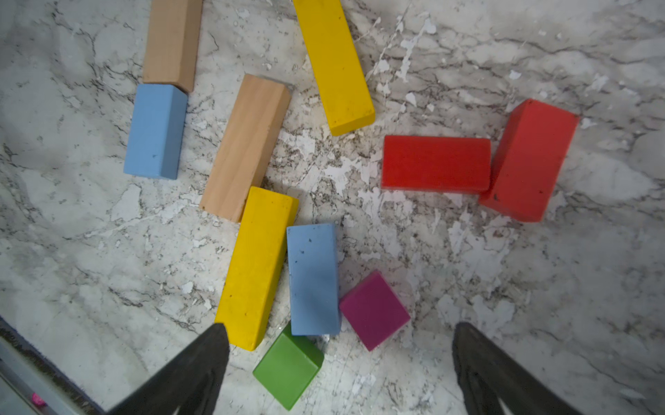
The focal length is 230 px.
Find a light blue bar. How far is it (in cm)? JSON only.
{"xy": [154, 130], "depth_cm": 16.0}
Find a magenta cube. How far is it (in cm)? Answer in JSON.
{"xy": [374, 308], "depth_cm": 13.3}
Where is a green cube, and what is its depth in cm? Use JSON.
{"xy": [288, 369], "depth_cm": 13.6}
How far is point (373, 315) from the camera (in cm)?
13.3
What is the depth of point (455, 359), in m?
0.094
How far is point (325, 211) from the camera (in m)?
0.157
